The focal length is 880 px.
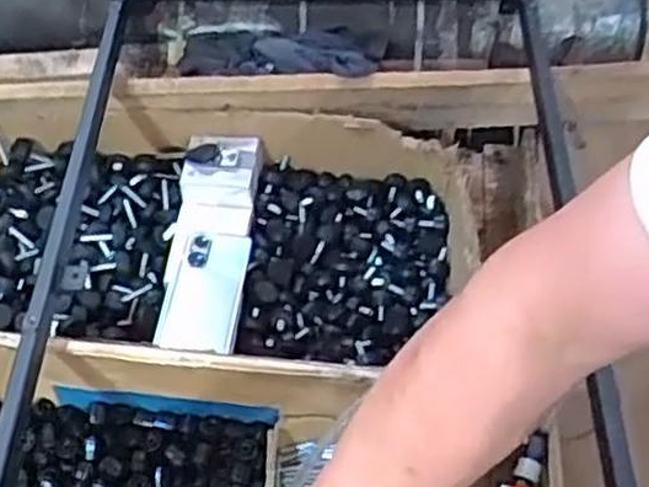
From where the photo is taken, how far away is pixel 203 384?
31.69 inches

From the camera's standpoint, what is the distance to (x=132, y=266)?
3.308 feet

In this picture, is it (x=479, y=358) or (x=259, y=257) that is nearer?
(x=479, y=358)

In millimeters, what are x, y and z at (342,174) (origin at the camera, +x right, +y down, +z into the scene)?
(21, -85, 1075)

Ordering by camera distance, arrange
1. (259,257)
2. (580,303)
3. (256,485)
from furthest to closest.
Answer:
1. (259,257)
2. (256,485)
3. (580,303)

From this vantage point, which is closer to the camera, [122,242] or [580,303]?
[580,303]

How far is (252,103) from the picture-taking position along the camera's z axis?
101.5 cm

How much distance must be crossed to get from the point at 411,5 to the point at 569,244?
610 millimetres

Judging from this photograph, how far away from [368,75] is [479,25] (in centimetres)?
15.8

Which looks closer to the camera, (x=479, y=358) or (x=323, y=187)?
(x=479, y=358)

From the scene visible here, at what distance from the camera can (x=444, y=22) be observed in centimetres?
103.7

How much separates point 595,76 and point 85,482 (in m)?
0.701

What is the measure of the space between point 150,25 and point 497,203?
1.660 ft

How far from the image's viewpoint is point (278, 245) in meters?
0.996

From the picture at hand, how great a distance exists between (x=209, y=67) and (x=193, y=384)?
410mm

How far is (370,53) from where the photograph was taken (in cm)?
105.8

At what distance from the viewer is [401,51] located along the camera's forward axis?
1063 millimetres

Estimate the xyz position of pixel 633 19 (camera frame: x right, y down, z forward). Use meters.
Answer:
(0.363, -0.264, 1.054)

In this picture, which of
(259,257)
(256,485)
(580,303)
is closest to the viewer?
(580,303)

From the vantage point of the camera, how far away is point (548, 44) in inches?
41.32

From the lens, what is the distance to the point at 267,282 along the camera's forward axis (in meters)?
0.972

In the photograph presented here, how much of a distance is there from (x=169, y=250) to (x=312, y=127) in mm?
220

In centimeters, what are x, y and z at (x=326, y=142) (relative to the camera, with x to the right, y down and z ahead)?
(0.2, -12.0, 103.8)
